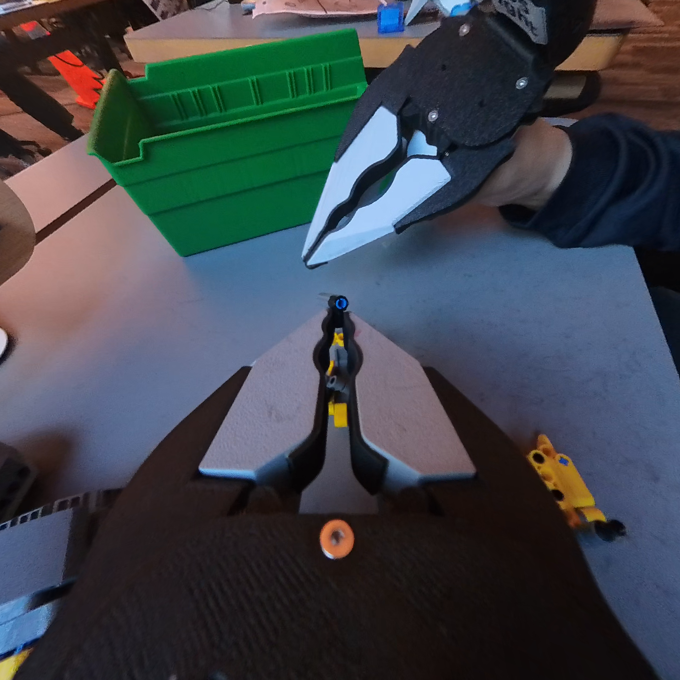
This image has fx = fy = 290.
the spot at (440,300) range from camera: 23.5 cm
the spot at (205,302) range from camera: 24.9 cm
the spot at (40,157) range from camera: 171.7 cm
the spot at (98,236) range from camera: 31.4 cm
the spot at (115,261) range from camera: 28.8 cm
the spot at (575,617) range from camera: 4.2 cm
